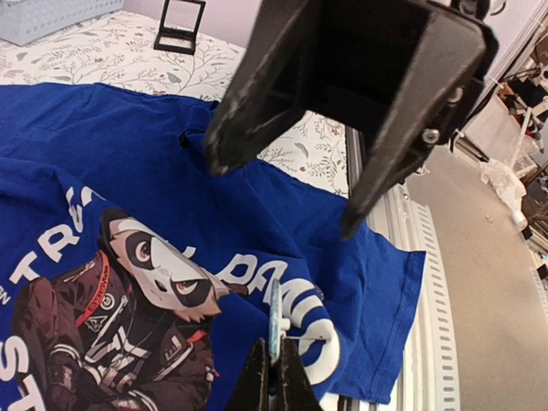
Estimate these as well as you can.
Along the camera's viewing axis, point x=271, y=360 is 8.0 centimetres out.
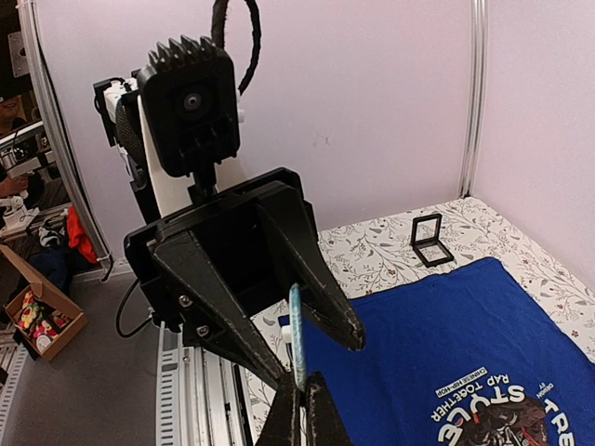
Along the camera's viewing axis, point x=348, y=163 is 75.7 centimetres out.
